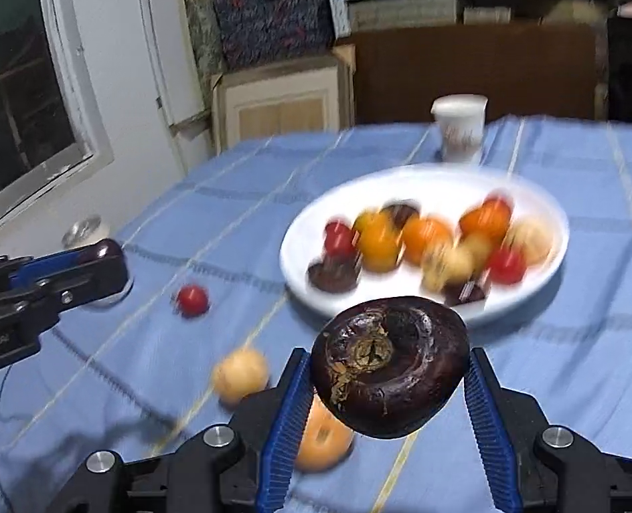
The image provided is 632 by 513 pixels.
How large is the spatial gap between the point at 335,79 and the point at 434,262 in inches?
48.62

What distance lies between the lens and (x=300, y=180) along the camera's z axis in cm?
59.6

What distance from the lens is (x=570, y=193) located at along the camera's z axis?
407mm

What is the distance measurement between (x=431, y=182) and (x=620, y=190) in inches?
9.26

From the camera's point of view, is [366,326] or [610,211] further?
[610,211]

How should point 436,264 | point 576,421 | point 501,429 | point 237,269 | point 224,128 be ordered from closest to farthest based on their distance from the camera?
point 501,429
point 576,421
point 436,264
point 237,269
point 224,128

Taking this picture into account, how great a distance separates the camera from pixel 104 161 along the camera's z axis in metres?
1.375

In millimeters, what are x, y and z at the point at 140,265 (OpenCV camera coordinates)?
(-228, 11, 499)

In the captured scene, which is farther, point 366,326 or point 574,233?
point 574,233

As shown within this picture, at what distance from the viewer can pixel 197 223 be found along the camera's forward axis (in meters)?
0.554

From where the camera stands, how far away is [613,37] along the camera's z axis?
2.724 feet

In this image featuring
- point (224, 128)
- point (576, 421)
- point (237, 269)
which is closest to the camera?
point (576, 421)

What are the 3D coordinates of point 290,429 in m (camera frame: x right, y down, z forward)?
(-0.007, 0.041, 0.094)

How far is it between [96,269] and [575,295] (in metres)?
0.327

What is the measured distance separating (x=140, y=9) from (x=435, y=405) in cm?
172.3

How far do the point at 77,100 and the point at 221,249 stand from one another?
1.246 m

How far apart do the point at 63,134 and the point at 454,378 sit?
1.591 meters

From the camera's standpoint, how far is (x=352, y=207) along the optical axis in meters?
0.445

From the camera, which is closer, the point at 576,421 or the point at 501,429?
the point at 501,429

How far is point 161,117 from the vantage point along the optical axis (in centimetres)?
152.5

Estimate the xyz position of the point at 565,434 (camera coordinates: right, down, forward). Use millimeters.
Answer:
(50, 38, 68)

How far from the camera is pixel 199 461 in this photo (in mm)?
72

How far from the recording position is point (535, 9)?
41.16 inches
